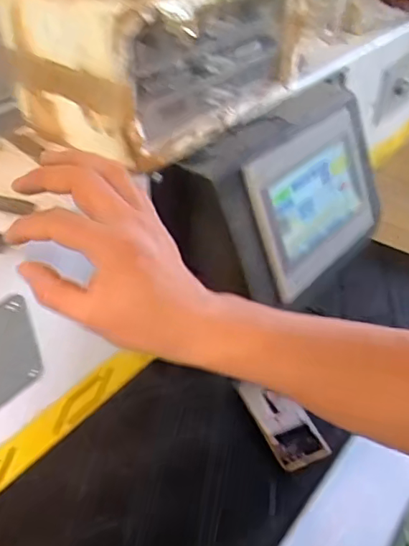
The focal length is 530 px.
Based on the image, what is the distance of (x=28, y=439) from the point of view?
512 millimetres

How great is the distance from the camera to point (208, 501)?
0.75 m

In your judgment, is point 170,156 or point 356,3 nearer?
point 170,156

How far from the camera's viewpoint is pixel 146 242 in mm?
350

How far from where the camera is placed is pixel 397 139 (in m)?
1.10

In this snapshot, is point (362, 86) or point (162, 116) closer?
point (162, 116)

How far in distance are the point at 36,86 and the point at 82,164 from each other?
0.16 metres

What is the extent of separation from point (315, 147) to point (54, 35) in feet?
0.97

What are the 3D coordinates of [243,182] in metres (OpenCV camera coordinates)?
(0.037, -0.086, 0.506)

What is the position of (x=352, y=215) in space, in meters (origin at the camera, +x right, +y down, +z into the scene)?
(0.180, -0.070, 0.643)

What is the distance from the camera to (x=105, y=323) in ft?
1.14

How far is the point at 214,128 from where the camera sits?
51.2 centimetres

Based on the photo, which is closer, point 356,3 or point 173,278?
point 173,278

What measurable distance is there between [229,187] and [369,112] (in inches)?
19.17

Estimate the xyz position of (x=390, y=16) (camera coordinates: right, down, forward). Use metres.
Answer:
(0.302, -0.417, 0.847)

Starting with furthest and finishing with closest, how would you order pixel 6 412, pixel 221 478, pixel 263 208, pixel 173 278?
pixel 221 478 > pixel 263 208 > pixel 6 412 > pixel 173 278

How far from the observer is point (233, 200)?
50.1 centimetres

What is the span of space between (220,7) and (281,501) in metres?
0.62

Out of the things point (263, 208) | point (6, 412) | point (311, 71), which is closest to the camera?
point (6, 412)

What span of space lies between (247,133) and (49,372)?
11.91 inches

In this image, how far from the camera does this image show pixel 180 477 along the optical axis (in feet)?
2.53

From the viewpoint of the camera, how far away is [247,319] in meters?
0.38
